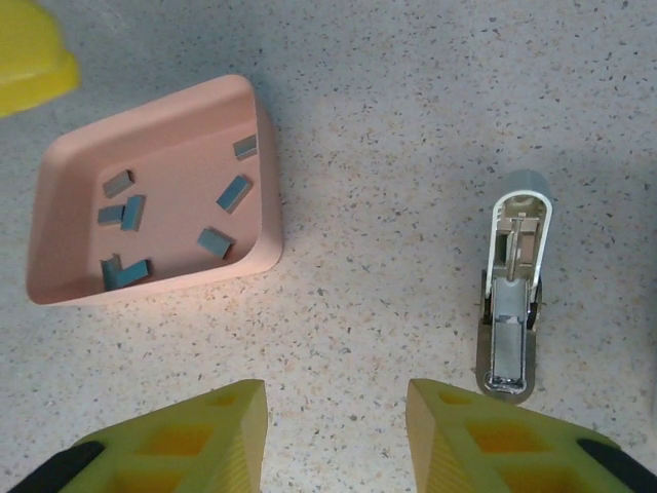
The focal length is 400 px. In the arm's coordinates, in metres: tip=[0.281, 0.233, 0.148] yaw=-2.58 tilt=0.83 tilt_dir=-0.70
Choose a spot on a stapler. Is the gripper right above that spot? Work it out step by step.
Stapler: at (510, 308)
Spot straight below the gripper: (415, 389)
Error right in the image ≈ 0.050 m
Error up in the image ≈ 0.037 m
Image right, in the arm's axes = (cos(yaw), sin(yaw)) = (cos(-2.58), sin(-2.58)) = (-0.846, -0.533)
Image up, in the arm's axes = (-sin(yaw), cos(yaw)) = (0.533, -0.846)
Move = error right × image right + error up × image up = 0.050 × (-0.846, -0.533) + 0.037 × (0.533, -0.846) = (-0.023, -0.058) m
New position = tip + move = (0.281, 0.233) + (-0.023, -0.058) = (0.258, 0.175) m
Distance to move = √((-0.023)² + (-0.058)²) = 0.062 m
Lined up (within 0.02 m)? 0.062 ≥ 0.02, so no
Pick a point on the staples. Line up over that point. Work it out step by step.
Staples: at (234, 192)
Spot straight below the gripper: (415, 389)
Error right in the image ≈ -0.114 m
Error up in the image ≈ 0.129 m
Image right, in the arm's axes = (cos(yaw), sin(yaw)) = (cos(-2.58), sin(-2.58)) = (-0.846, -0.533)
Image up, in the arm's axes = (-sin(yaw), cos(yaw)) = (0.533, -0.846)
Move = error right × image right + error up × image up = -0.114 × (-0.846, -0.533) + 0.129 × (0.533, -0.846) = (0.165, -0.048) m
New position = tip + move = (0.281, 0.233) + (0.165, -0.048) = (0.446, 0.185) m
Distance to move = √(0.165² + (-0.048)²) = 0.172 m
Lined up before moving (within 0.02 m)? 0.172 ≥ 0.02, so no
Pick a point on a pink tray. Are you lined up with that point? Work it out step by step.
Pink tray: at (272, 195)
Spot straight below the gripper: (415, 389)
Error right in the image ≈ -0.078 m
Error up in the image ≈ 0.116 m
Image right, in the arm's axes = (cos(yaw), sin(yaw)) = (cos(-2.58), sin(-2.58)) = (-0.846, -0.533)
Image up, in the arm's axes = (-sin(yaw), cos(yaw)) = (0.533, -0.846)
Move = error right × image right + error up × image up = -0.078 × (-0.846, -0.533) + 0.116 × (0.533, -0.846) = (0.128, -0.057) m
New position = tip + move = (0.281, 0.233) + (0.128, -0.057) = (0.409, 0.176) m
Distance to move = √(0.128² + (-0.057)²) = 0.140 m
Lined up (within 0.02 m)? 0.140 ≥ 0.02, so no
